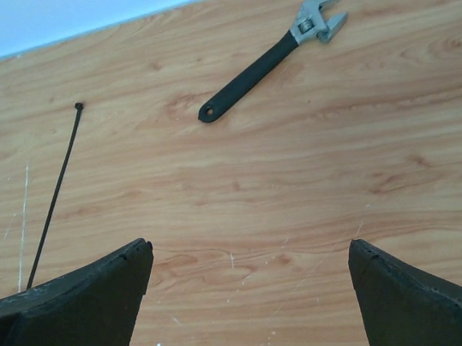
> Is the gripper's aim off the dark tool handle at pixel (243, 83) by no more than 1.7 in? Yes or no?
No
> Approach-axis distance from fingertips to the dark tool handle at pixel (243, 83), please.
Approximately 23.7 cm
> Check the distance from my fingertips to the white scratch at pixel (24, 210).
Approximately 34.3 cm
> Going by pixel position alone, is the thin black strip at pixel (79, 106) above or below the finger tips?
Above
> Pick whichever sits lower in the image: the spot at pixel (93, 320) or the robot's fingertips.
The spot at pixel (93, 320)
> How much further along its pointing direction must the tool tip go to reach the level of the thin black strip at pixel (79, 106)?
Approximately 27.0 cm
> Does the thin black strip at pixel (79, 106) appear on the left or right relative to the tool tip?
Left
